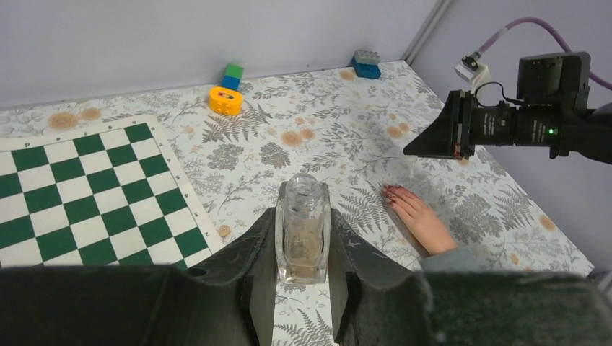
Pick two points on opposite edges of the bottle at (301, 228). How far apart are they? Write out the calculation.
True size ≈ 2.1 cm
Opposite edges: (275, 228), (330, 228)
Size in the image = 330 − 275 = 55 px
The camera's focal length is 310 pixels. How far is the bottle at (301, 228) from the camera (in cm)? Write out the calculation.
Depth = focal length × true size ÷ size in the image = 310 × 2.1 ÷ 55 = 11.8 cm
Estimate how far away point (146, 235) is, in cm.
43.8
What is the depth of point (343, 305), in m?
0.075
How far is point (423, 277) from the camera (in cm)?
3.4
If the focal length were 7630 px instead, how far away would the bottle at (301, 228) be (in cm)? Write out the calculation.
Depth = focal length × true size ÷ size in the image = 7630 × 2.1 ÷ 55 = 291.3 cm
